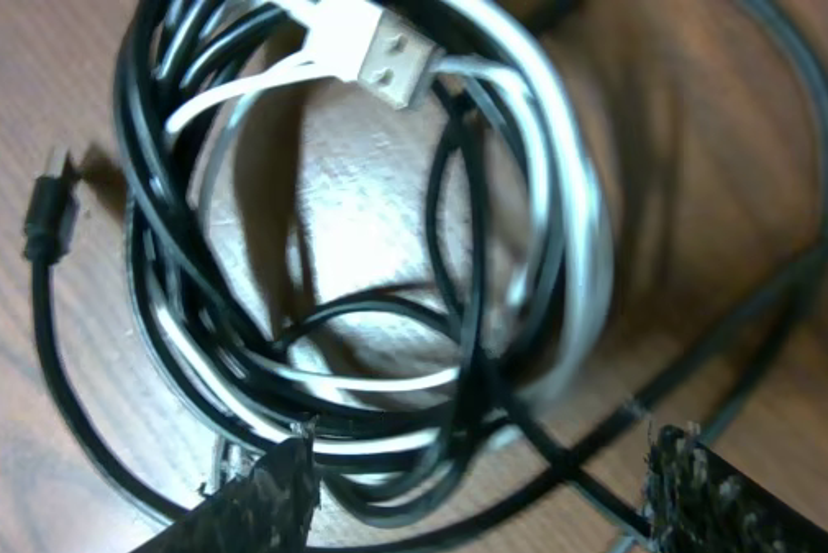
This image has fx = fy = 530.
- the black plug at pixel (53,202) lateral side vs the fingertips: left
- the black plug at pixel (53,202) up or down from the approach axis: up
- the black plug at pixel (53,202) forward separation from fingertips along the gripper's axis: 72 mm
